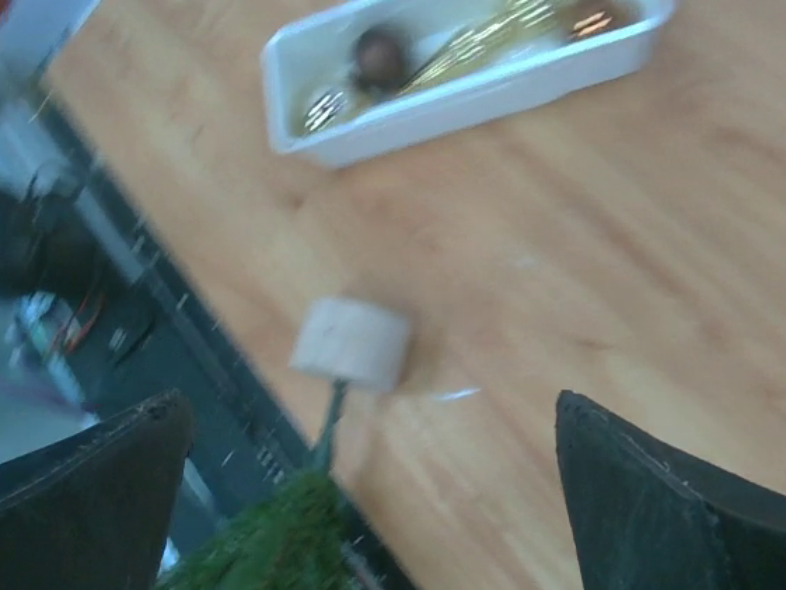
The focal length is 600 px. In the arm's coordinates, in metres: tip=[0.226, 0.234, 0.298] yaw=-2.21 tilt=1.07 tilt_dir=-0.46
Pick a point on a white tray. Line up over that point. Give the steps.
White tray: pixel (461, 105)
Going straight down, the gripper lands at: (519, 422)
Offset right in the image ≈ -0.024 m
Offset up in the image ≈ 0.219 m
Image right, in the arm's axes = (cos(yaw), sin(yaw)) = (cos(-2.21), sin(-2.21)) = (-0.597, -0.803)
Image up, in the arm's axes = (-sin(yaw), cos(yaw)) = (0.803, -0.597)
Move = offset right × image right + offset up × image up = -0.024 × (-0.597, -0.803) + 0.219 × (0.803, -0.597) = (0.190, -0.111) m
Goal = tip + move = (0.226, 0.234) + (0.190, -0.111) = (0.416, 0.123) m
Length of the move = √(0.190² + (-0.111)²) = 0.220 m
Lined up before moving (within 0.02 m)? 0.220 ≥ 0.02, so no
